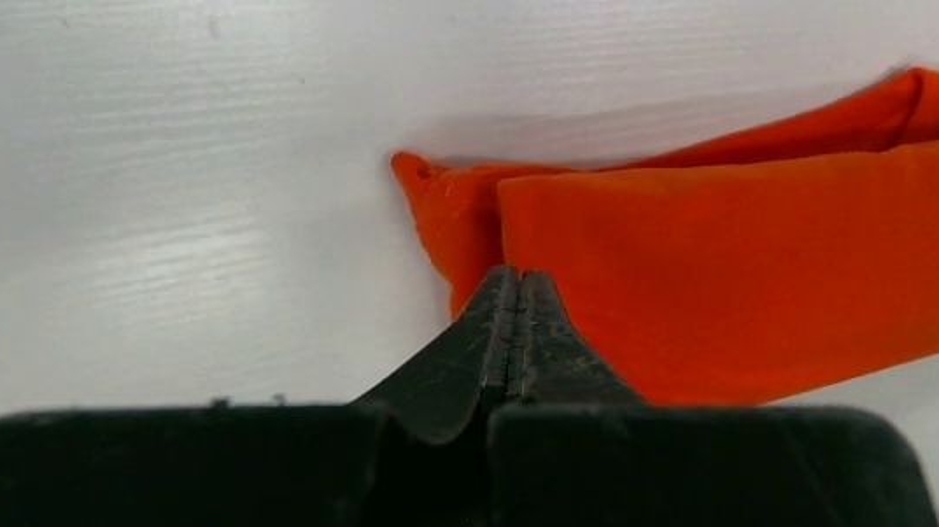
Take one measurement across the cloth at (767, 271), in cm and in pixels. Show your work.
Actual size ≈ 8.7 cm
Endpoints: (745, 132), (788, 394)
Size in the image = √((788 − 745)² + (394 − 132)²) = 266 px
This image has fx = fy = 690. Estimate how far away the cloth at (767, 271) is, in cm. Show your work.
Distance = focal length × actual size / size in the image = 690 × 8.7 / 266 = 22.6 cm
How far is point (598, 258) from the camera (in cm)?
18.9
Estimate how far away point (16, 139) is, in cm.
18.0
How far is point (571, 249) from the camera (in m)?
0.19
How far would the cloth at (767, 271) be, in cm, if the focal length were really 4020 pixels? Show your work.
Distance = focal length × actual size / size in the image = 4020 × 8.7 / 266 = 131.5 cm
